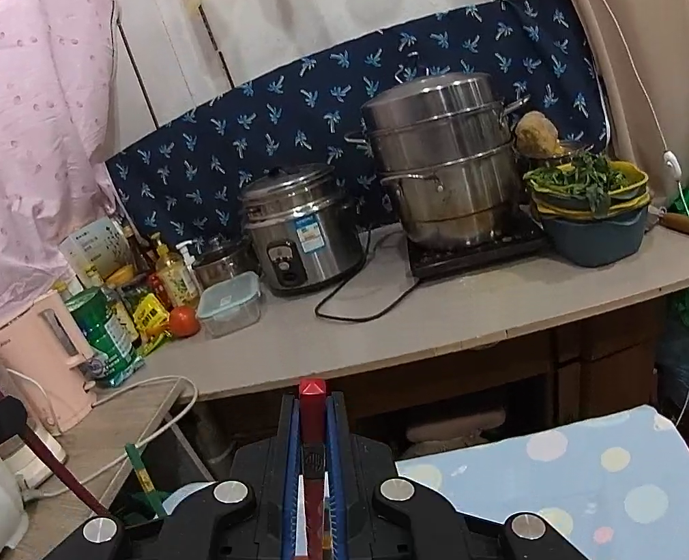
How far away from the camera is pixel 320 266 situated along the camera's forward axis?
92.4 centimetres

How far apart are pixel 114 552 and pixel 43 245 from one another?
3.804ft

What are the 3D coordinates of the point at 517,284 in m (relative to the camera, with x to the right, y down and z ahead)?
(0.307, 0.004, 0.708)

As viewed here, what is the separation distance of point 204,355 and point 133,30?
3.538ft

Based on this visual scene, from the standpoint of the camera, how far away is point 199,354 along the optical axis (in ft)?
2.783

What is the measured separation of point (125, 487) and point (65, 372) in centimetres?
24.8

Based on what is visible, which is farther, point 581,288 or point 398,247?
point 398,247

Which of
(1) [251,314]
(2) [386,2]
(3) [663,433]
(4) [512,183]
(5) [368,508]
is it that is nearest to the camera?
(5) [368,508]

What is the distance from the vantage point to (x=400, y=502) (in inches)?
2.79

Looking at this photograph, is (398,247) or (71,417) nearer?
(71,417)

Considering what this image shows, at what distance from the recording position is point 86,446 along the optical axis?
1.909 feet

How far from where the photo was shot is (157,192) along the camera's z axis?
3.943 feet

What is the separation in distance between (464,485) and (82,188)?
120.9 centimetres

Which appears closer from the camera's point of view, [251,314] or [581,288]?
[581,288]

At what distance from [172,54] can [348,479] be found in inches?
54.29

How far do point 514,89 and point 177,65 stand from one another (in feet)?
3.219

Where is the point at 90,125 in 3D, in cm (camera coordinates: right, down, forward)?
(-75.2, -48.2, 104.6)

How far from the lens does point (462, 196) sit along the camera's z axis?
0.747 metres

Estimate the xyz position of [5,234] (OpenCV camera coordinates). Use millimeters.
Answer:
(-793, -123, 756)

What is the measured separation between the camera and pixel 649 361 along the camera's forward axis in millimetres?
734

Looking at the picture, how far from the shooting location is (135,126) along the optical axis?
120.2cm

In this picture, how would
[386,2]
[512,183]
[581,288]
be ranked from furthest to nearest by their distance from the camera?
[386,2] → [512,183] → [581,288]

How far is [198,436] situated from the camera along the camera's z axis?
818 millimetres
